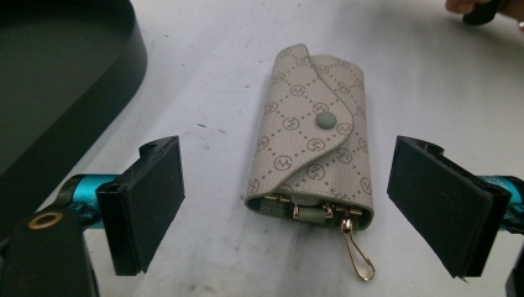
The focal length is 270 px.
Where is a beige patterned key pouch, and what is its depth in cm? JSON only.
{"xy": [310, 178], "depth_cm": 12.3}
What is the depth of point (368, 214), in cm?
12.8
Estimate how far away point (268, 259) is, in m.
0.128
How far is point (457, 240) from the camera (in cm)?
7.1
